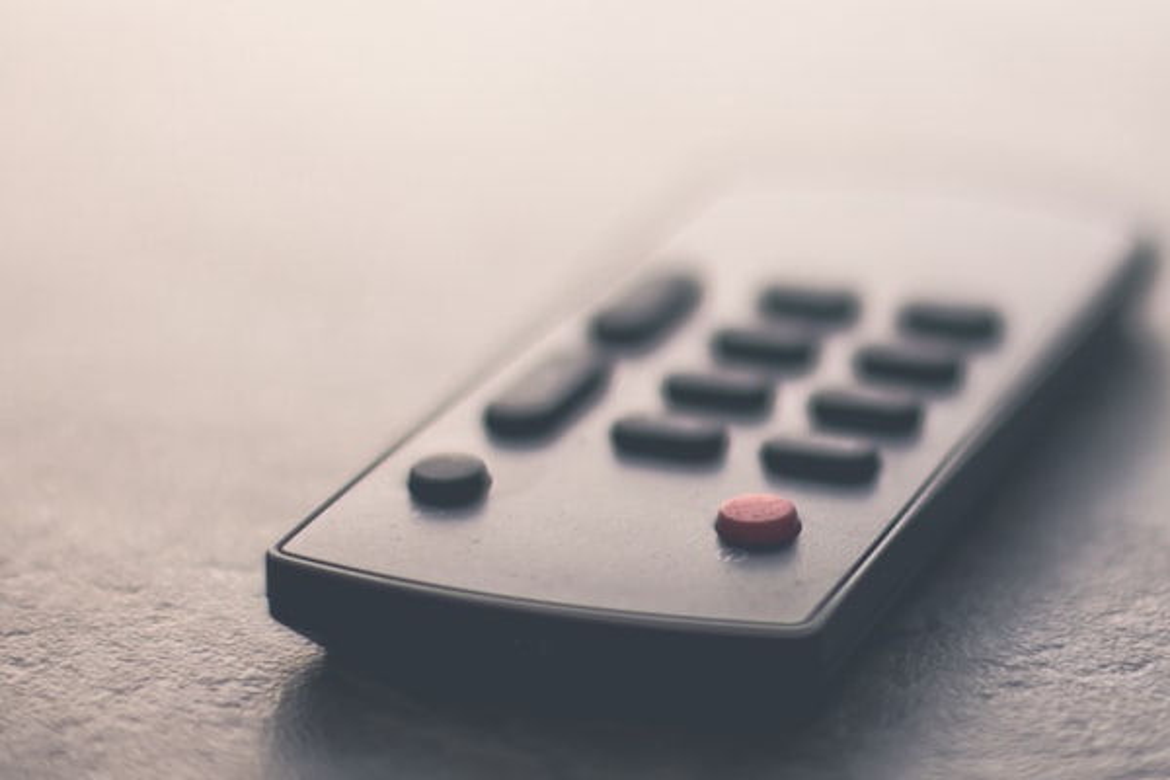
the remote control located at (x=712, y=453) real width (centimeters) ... 4.0
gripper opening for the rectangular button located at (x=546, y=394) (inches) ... 0.2
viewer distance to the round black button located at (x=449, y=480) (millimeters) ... 269
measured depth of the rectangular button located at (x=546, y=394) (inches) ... 11.5
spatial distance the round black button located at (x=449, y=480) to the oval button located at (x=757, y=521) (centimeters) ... 2.7
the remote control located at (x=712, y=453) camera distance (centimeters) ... 28.1
